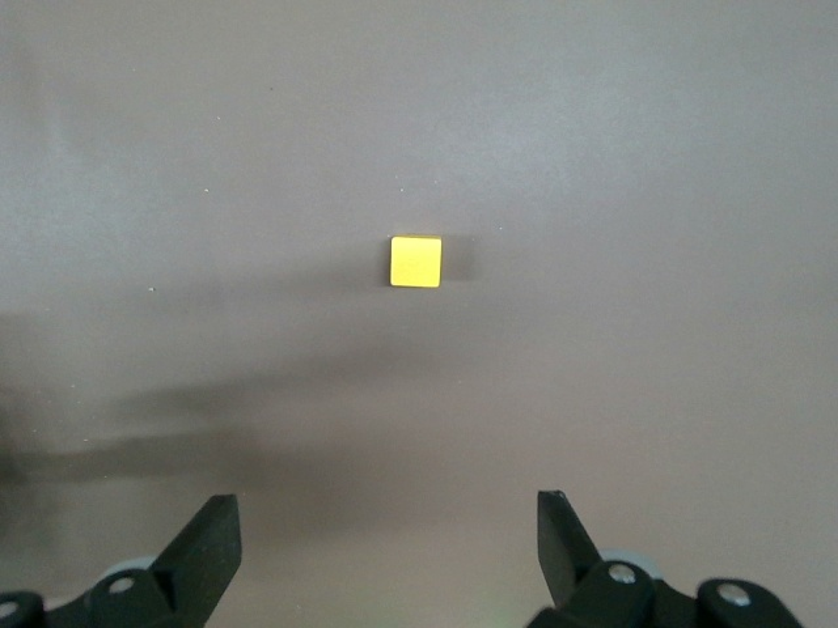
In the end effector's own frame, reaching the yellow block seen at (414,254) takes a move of 0.2 inches to the right, 3.2 inches up and 14.4 inches forward.
